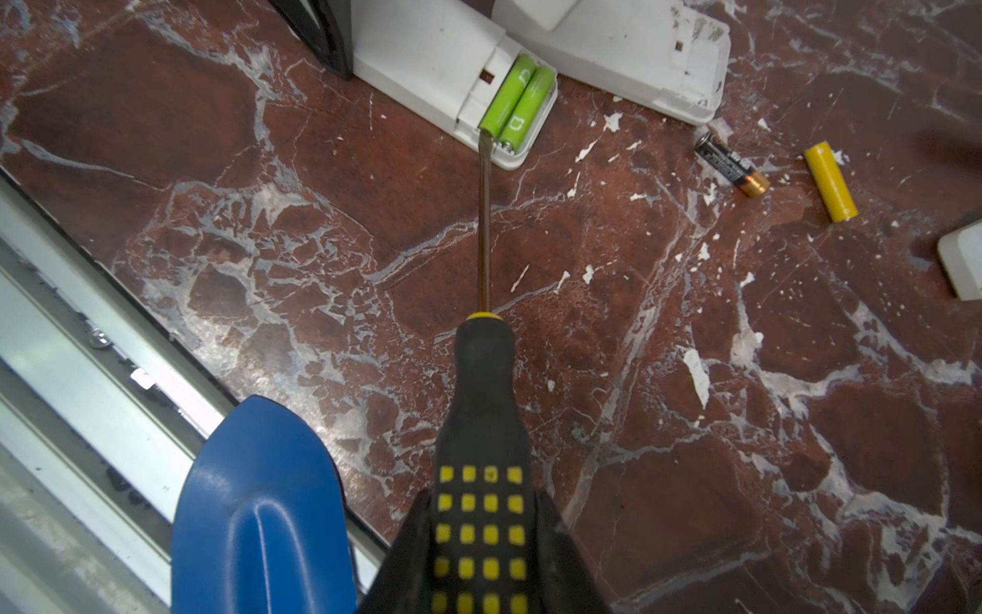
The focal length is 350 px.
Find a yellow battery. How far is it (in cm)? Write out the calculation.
Location: (820, 158)
Endpoints: (815, 146), (846, 220)
Size in pixels = √((846 − 815)² + (220 − 146)²) = 80 px
True size ≈ 4.3 cm
Depth = focal length × true size / size in pixels = 350 × 4.3 / 80 = 18.8 cm
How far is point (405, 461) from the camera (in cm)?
15.3
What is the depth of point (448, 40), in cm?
16.0
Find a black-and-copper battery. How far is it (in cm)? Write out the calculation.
Location: (717, 154)
Endpoints: (700, 138), (764, 192)
Size in pixels = √((764 − 700)² + (192 − 138)²) = 84 px
True size ≈ 4.5 cm
Depth = focal length × true size / size in pixels = 350 × 4.5 / 84 = 18.8 cm
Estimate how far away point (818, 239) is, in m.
0.198
